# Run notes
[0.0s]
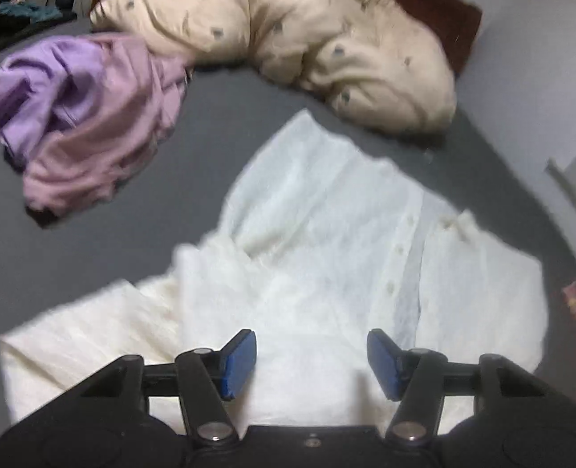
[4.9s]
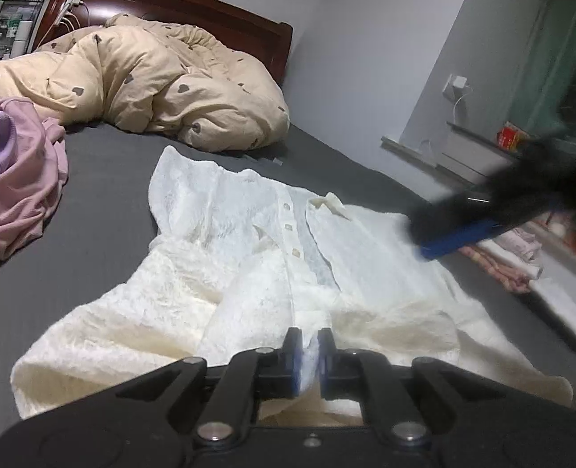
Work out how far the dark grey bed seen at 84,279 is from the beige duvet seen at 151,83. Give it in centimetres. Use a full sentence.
The actual distance between the dark grey bed seen at 84,279 and the beige duvet seen at 151,83 is close to 51.2 cm.

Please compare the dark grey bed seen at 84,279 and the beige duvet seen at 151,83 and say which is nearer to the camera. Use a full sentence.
Of the dark grey bed seen at 84,279 and the beige duvet seen at 151,83, the camera is closer to the dark grey bed.

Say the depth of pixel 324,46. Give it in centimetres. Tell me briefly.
The photo places pixel 324,46 at a depth of 170.2 cm.

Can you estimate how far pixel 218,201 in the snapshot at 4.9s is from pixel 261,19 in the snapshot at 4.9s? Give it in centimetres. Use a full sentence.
The actual distance between pixel 261,19 in the snapshot at 4.9s and pixel 218,201 in the snapshot at 4.9s is close to 181.5 cm.

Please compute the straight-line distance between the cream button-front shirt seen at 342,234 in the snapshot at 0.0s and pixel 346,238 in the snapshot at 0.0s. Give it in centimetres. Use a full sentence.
The 3D distance between the cream button-front shirt seen at 342,234 in the snapshot at 0.0s and pixel 346,238 in the snapshot at 0.0s comes to 0.7 cm.

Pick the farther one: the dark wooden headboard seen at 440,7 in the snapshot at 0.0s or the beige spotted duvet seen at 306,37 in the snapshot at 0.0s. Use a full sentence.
Out of the dark wooden headboard seen at 440,7 in the snapshot at 0.0s and the beige spotted duvet seen at 306,37 in the snapshot at 0.0s, the one further from the camera is the dark wooden headboard.

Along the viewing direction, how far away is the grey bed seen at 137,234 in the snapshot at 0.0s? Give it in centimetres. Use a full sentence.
Measured from the camera, the grey bed seen at 137,234 in the snapshot at 0.0s is 25.5 cm away.

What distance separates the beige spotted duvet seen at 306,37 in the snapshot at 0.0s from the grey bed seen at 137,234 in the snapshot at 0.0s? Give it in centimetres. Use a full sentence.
The grey bed seen at 137,234 in the snapshot at 0.0s lies at a distance from the beige spotted duvet seen at 306,37 in the snapshot at 0.0s of about 49.0 cm.

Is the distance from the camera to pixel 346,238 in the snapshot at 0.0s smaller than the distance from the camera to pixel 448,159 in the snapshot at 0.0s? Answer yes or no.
yes

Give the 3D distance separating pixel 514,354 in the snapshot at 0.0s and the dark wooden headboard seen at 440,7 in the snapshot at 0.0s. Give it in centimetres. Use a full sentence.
The segment joining pixel 514,354 in the snapshot at 0.0s and the dark wooden headboard seen at 440,7 in the snapshot at 0.0s has a length of 187.0 cm.

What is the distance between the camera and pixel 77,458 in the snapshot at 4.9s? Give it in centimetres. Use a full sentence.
The estimated depth of pixel 77,458 in the snapshot at 4.9s from the camera is 4.2 cm.

